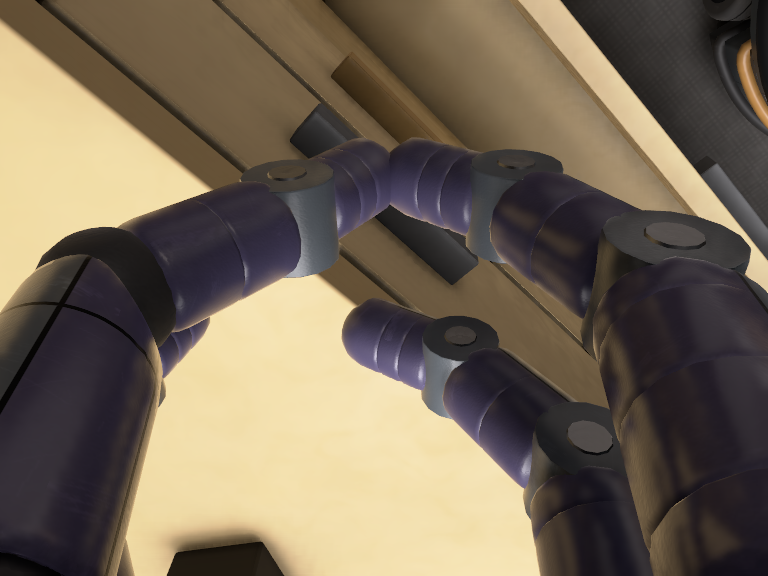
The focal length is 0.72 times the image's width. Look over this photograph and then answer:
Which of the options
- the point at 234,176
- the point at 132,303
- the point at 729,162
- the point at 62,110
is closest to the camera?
the point at 132,303

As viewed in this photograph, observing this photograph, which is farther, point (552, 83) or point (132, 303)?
point (552, 83)

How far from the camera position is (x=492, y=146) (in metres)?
0.773

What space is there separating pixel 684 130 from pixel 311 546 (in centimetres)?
101.2

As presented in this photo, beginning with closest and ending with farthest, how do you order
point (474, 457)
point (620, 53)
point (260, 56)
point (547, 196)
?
point (547, 196)
point (474, 457)
point (260, 56)
point (620, 53)

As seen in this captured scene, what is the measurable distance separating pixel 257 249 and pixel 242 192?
1.2 cm

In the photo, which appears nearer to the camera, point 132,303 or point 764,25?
point 132,303

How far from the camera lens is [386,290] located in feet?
1.000

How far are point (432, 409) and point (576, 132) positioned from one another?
27.70 inches

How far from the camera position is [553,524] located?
0.098 metres

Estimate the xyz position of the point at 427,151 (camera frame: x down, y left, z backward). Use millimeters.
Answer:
(-31, -10, -129)

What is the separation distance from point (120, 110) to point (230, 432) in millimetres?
164

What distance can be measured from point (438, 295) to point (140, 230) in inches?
10.38

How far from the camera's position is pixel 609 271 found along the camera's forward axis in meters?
0.086

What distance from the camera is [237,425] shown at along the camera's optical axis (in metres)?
0.287

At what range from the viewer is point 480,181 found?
0.115 m

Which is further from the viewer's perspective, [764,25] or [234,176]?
[764,25]

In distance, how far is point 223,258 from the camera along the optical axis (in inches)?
3.83

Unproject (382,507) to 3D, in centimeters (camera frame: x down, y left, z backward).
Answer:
(12.4, 0.1, -31.6)

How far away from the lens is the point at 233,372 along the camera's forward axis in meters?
0.268

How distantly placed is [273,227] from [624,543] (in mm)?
80

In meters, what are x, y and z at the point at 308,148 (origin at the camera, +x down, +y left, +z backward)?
(-0.082, 0.044, -0.327)

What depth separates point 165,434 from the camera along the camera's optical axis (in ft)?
0.963
